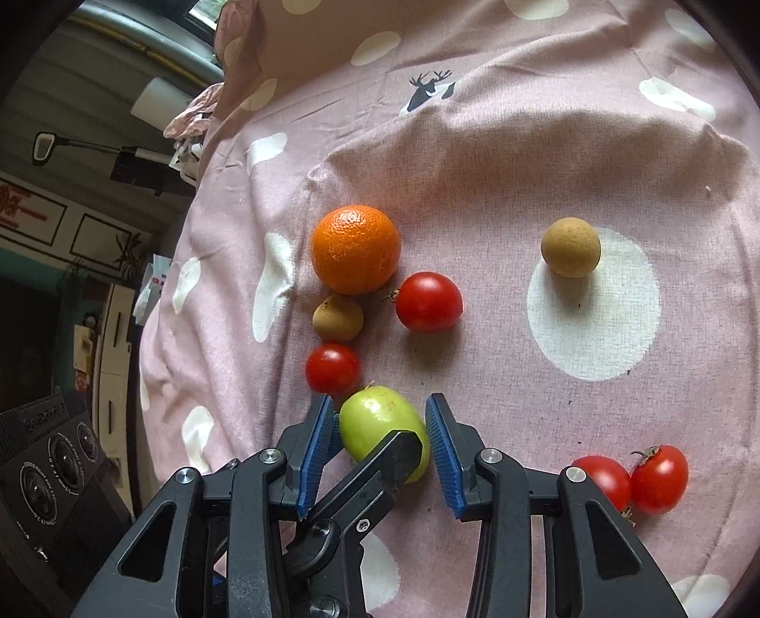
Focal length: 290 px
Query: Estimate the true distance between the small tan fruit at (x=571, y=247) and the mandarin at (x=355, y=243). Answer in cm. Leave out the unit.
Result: 9.5
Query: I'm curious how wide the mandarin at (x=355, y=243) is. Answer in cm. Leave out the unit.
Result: 4.4
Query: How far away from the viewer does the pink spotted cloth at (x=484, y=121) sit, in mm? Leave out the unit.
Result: 114
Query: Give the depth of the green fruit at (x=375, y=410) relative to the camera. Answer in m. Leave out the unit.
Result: 0.114
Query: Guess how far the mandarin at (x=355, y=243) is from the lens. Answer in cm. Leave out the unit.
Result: 13.0
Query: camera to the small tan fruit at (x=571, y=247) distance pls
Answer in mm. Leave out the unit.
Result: 97
